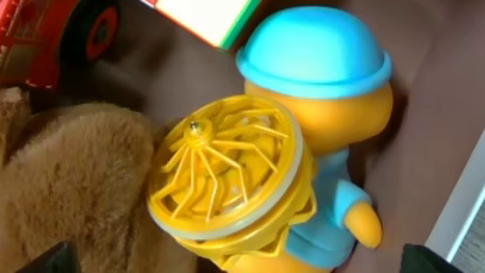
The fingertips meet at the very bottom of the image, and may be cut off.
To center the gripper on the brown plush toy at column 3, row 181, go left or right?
left

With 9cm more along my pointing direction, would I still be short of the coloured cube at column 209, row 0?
No

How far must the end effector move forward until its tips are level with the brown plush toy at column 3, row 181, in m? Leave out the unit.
0.039

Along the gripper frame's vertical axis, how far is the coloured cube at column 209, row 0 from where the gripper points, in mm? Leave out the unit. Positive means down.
-39

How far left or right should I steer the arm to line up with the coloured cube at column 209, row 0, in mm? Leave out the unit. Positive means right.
-11

